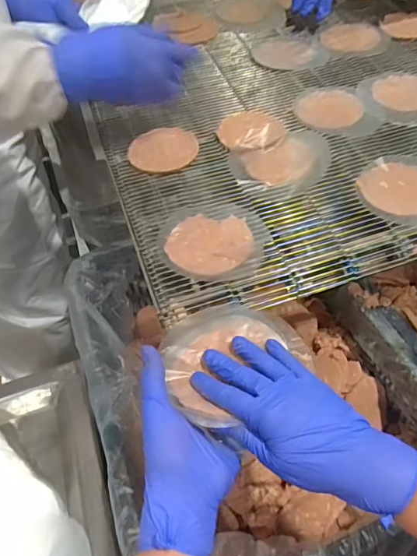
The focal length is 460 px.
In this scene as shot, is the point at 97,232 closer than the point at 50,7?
No

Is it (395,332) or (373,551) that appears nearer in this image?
(373,551)

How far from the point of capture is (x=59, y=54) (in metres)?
0.507

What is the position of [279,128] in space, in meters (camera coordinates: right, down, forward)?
(0.091, -0.186, 0.585)

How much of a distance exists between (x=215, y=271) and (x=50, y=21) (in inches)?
18.39

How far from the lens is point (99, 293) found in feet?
2.192

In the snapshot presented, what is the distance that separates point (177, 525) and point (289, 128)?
1.559ft

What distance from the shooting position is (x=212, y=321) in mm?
433

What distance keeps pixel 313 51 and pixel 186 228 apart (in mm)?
414

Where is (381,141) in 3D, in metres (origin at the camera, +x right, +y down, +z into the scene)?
(0.223, -0.175, 0.588)

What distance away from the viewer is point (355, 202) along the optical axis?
0.520 metres

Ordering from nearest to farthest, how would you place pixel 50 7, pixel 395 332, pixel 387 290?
pixel 395 332 < pixel 50 7 < pixel 387 290

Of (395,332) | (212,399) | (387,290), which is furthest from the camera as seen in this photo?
(387,290)

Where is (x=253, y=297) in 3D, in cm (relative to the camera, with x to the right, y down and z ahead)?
(4.6, 2.0, 46.3)

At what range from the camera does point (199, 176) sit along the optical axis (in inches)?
22.52

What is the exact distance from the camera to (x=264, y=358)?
15.02 inches

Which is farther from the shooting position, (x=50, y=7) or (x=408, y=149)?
(x=50, y=7)

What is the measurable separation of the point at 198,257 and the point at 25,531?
348 mm

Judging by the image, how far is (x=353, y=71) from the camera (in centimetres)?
68.9

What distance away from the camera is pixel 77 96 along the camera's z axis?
54.2 cm

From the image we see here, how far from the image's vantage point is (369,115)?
0.611 meters

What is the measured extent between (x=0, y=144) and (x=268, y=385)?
0.552 meters

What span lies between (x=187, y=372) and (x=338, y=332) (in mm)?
307
